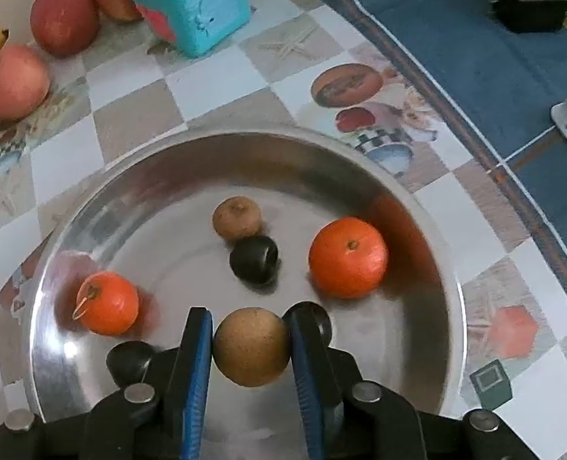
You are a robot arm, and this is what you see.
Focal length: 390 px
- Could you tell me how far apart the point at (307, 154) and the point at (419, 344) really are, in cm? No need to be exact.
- That's roughly 12 cm.
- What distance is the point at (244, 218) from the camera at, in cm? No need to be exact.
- Around 21 cm.
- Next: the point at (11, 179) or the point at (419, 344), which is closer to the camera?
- It looks like the point at (419, 344) is nearer.
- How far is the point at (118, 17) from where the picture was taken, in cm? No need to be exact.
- It's 32 cm away.
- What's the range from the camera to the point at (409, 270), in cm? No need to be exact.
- Maybe 19 cm.
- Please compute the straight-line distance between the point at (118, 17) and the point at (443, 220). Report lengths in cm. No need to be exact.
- Straight line: 34 cm.
